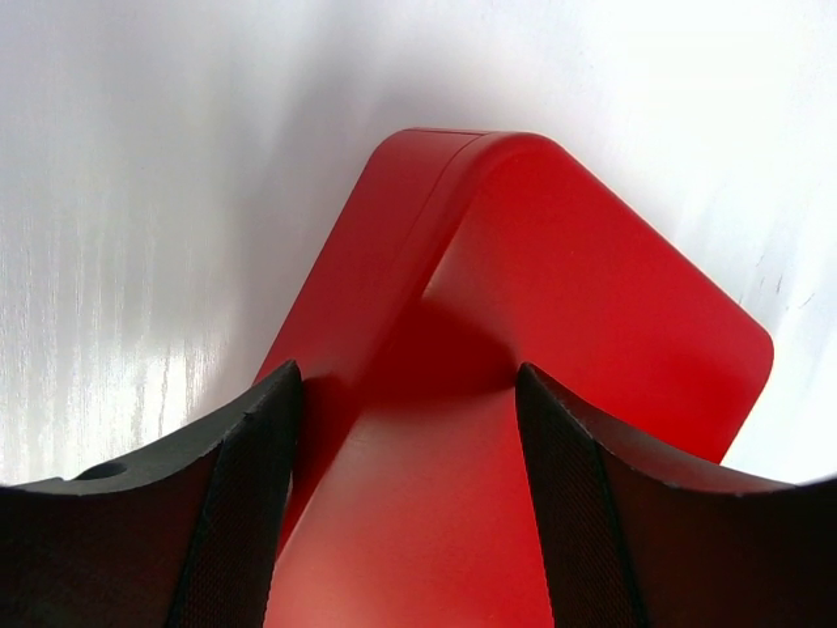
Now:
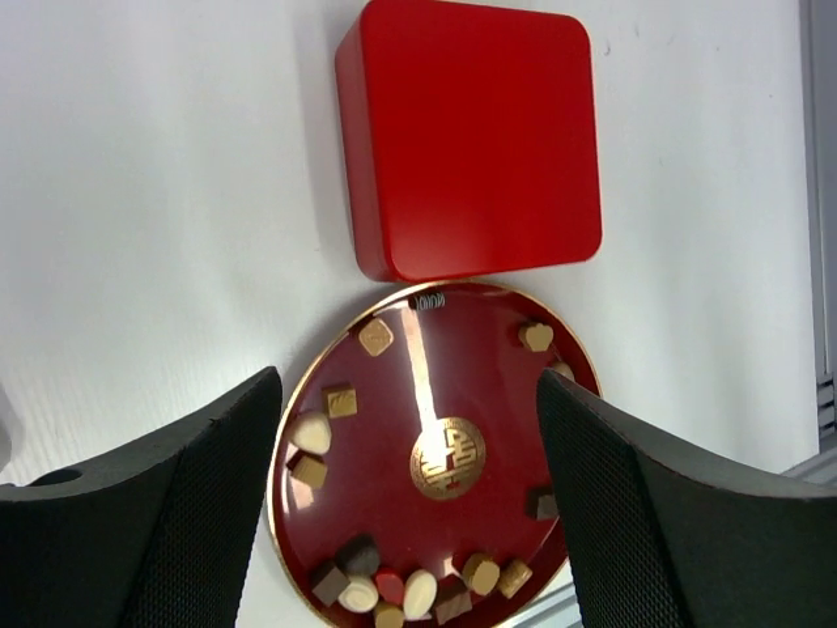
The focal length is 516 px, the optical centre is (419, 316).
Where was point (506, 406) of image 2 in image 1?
out of view
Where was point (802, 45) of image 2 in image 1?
out of view
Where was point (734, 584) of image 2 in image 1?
on the gripper
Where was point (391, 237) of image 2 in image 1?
out of view
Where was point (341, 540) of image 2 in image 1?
out of view
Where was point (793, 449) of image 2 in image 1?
out of view
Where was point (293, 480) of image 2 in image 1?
out of view
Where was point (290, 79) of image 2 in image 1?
[231, 344]
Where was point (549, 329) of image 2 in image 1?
out of view
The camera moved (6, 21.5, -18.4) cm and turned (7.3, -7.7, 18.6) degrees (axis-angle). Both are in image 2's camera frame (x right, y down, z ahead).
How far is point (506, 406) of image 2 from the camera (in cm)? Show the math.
In image 1: out of view, so can't triangulate
Estimated depth ≈ 45.0 cm
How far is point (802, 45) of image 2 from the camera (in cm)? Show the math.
In image 1: out of view, so can't triangulate
Estimated depth ≈ 58.7 cm
